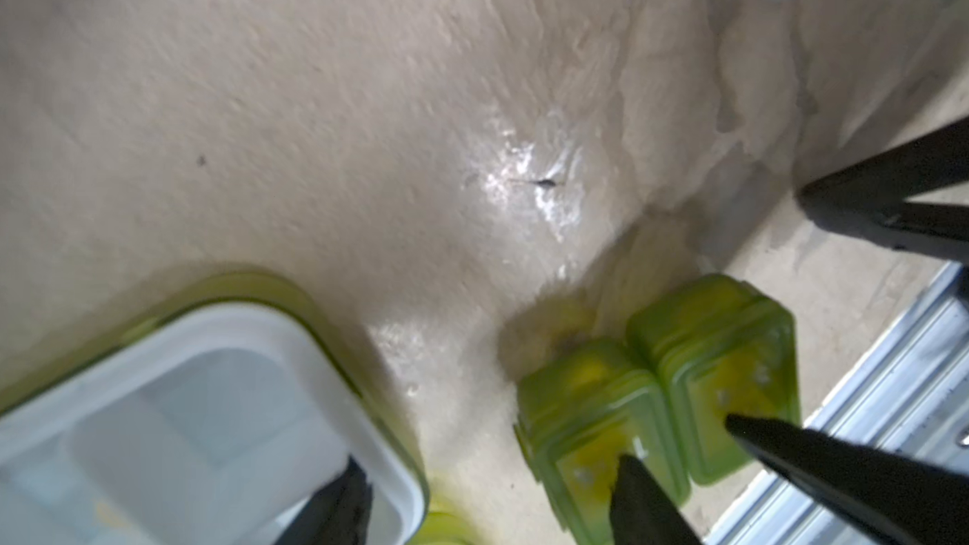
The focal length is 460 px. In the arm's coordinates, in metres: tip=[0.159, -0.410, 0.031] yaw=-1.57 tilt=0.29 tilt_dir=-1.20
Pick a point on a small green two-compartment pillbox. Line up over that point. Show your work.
Small green two-compartment pillbox: pixel (649, 385)
Spot straight below the gripper: (476, 419)
Error right in the image ≈ 0.031 m
Error up in the image ≈ 0.019 m
Image right, in the arm's axes = (cos(yaw), sin(yaw)) = (cos(-1.57), sin(-1.57)) = (0.001, -1.000)
Image up, in the arm's axes = (-sin(yaw), cos(yaw)) = (1.000, 0.001)
Move = error right · image right + error up · image up = 0.031 · (0.001, -1.000) + 0.019 · (1.000, 0.001) = (0.019, -0.031) m
New position = tip + move = (0.159, -0.410) + (0.019, -0.031) = (0.178, -0.441) m
Length of the move = √(0.019² + (-0.031)²) = 0.036 m
Lined up before moving (within 0.02 m)? 0.036 ≥ 0.02, so no
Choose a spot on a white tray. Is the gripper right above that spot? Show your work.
White tray: pixel (140, 425)
Spot straight below the gripper: (476, 419)
Error right in the image ≈ -0.063 m
Error up in the image ≈ 0.019 m
Image right, in the arm's axes = (cos(yaw), sin(yaw)) = (cos(-1.57), sin(-1.57)) = (0.001, -1.000)
Image up, in the arm's axes = (-sin(yaw), cos(yaw)) = (1.000, 0.001)
Move = error right · image right + error up · image up = -0.063 · (0.001, -1.000) + 0.019 · (1.000, 0.001) = (0.019, 0.063) m
New position = tip + move = (0.159, -0.410) + (0.019, 0.063) = (0.178, -0.347) m
Length of the move = √(0.019² + 0.063²) = 0.066 m
Lined up (within 0.02 m)? 0.066 ≥ 0.02, so no
